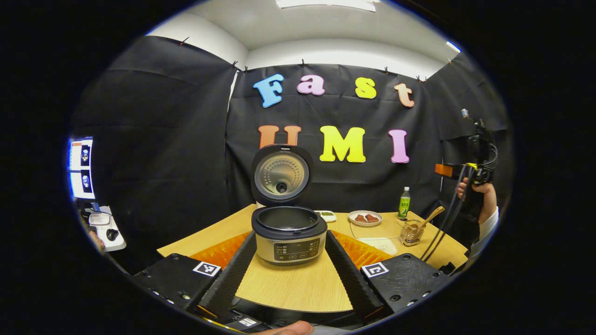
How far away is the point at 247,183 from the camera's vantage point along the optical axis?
112.5 cm

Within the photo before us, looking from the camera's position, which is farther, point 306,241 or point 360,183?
point 360,183

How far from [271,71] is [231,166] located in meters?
1.043

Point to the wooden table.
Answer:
(294, 284)

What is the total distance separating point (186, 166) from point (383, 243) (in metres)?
1.218

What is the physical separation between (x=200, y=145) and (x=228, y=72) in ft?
2.720

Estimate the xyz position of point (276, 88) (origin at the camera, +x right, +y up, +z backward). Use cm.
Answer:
(-17.0, 78.3, -107.2)

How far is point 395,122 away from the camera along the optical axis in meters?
0.948

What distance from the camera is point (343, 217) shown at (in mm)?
796

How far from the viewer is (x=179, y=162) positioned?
77.6 cm

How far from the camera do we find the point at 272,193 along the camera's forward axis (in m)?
0.536

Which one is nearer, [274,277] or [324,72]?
[274,277]

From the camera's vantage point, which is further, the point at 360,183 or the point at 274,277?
the point at 360,183

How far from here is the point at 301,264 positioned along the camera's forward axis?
1.136 ft

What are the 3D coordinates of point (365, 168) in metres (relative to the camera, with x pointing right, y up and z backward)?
(0.507, 0.019, -1.017)

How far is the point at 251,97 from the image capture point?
3.619 feet

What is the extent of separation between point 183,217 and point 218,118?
90.6 cm

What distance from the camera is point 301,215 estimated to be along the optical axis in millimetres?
488
